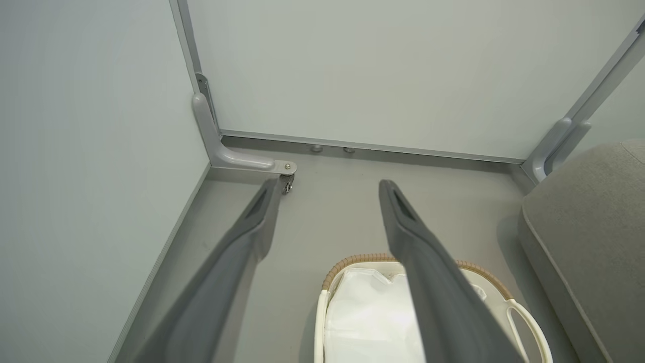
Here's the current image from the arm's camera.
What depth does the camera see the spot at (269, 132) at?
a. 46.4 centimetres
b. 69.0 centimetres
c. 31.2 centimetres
b. 69.0 centimetres

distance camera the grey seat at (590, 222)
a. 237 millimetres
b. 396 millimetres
b. 396 millimetres

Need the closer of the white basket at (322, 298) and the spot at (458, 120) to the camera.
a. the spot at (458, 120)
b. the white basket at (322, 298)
b. the white basket at (322, 298)

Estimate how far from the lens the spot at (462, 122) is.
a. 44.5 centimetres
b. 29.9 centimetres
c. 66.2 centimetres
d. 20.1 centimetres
c. 66.2 centimetres

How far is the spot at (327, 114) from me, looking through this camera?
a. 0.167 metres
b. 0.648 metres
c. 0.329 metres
b. 0.648 metres

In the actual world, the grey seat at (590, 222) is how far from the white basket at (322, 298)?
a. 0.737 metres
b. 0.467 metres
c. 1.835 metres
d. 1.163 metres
b. 0.467 metres

